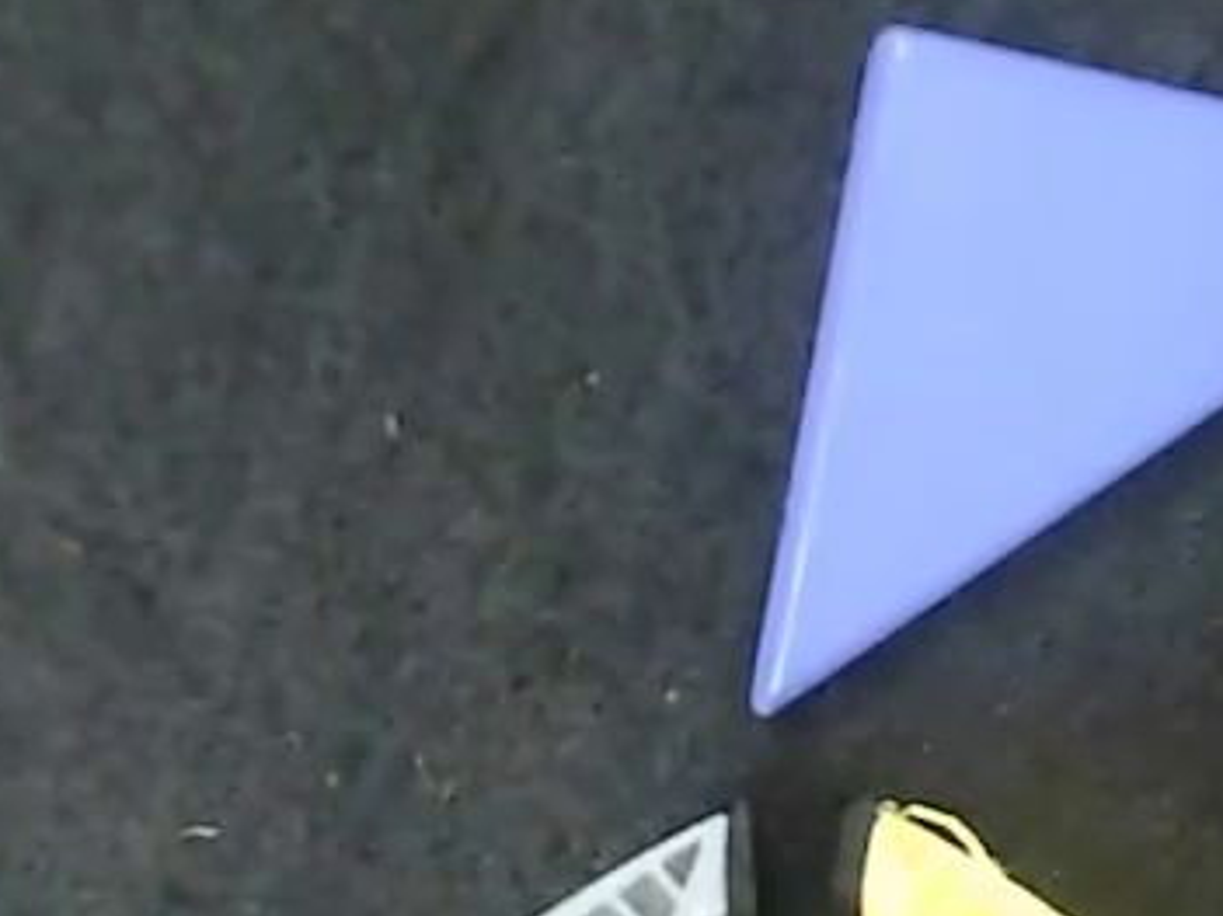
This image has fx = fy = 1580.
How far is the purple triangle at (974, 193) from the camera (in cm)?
11.2
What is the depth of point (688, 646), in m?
0.121
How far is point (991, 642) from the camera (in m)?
0.123
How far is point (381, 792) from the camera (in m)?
0.121
